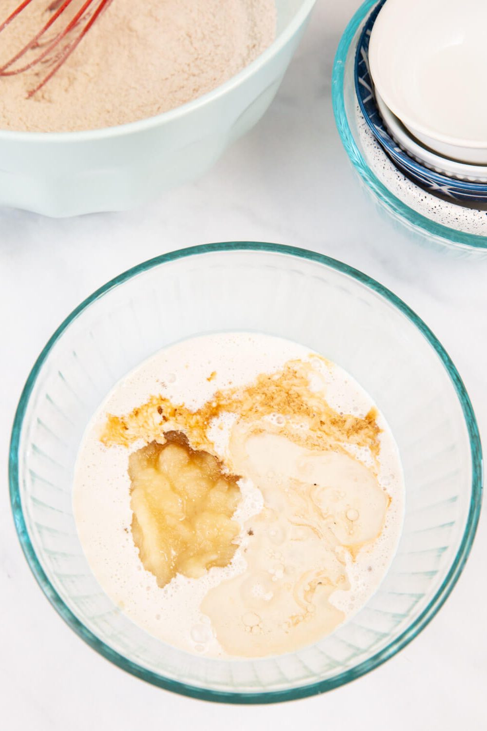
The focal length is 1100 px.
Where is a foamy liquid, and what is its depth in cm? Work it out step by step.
Position in the image: (194, 392)
Endpoints: (100, 582), (339, 368)
Apparent size = √((339 − 100)² + (582 − 368)²) = 321 px
Physical size ≈ 15.3 cm
Depth = focal length × physical size / apparent size = 1100 × 15.3 / 321 = 52.4 cm
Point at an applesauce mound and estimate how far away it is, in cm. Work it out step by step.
Position in the image: (181, 509)
Endpoints: (166, 432), (196, 577)
Apparent size = √((196 − 166)² + (577 − 432)²) = 148 px
Physical size ≈ 6.9 cm
Depth = focal length × physical size / apparent size = 1100 × 6.9 / 148 = 51.3 cm
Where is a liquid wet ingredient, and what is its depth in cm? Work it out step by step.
Position in the image: (238, 497)
Endpoints: (80, 456), (396, 535)
Apparent size = √((396 − 80)² + (535 − 456)²) = 326 px
Physical size ≈ 15.4 cm
Depth = focal length × physical size / apparent size = 1100 × 15.4 / 326 = 52.0 cm
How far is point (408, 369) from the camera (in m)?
0.530
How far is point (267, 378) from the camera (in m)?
0.539
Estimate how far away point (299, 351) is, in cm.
54.7
